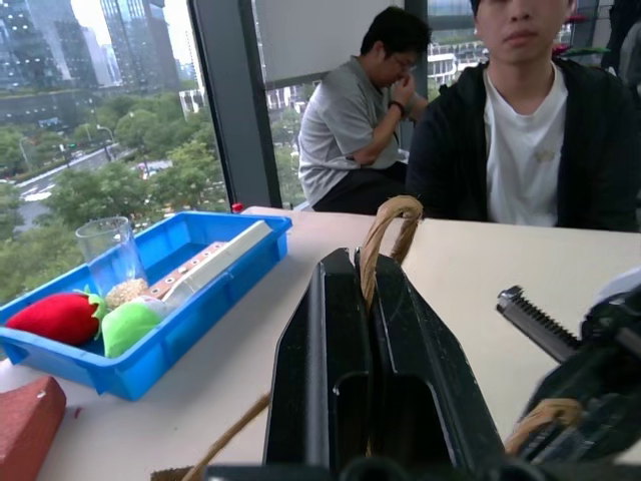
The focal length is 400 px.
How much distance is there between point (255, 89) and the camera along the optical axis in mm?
1192

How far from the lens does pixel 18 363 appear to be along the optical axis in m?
0.421

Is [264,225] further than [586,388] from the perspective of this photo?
Yes

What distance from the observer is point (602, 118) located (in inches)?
31.90

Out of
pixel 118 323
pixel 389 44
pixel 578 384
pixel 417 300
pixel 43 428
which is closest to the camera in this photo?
pixel 417 300

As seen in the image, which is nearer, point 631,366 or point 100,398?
point 631,366

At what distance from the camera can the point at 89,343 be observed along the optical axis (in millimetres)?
434

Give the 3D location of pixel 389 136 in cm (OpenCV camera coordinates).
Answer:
(22.4, -32.7, 120.4)

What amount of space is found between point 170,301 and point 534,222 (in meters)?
0.810

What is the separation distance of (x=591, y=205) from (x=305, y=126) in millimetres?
774

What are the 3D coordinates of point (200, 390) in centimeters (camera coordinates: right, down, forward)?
(-11.1, 14.2, 38.0)

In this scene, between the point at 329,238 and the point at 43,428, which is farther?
the point at 329,238

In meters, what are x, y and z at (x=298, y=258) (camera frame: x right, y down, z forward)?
(-0.026, 0.022, 0.597)

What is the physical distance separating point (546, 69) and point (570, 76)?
6.4 cm

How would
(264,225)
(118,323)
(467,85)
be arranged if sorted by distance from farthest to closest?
(467,85), (264,225), (118,323)

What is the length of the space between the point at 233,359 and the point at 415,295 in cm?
37.4

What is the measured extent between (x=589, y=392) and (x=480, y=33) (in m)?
0.862

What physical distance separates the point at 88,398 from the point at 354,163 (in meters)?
0.971

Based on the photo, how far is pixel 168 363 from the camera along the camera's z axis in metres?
0.402

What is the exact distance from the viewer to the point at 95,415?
0.363m

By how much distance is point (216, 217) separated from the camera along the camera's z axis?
25.19 inches

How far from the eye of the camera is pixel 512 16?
0.735m

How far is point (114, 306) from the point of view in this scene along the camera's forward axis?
18.17 inches
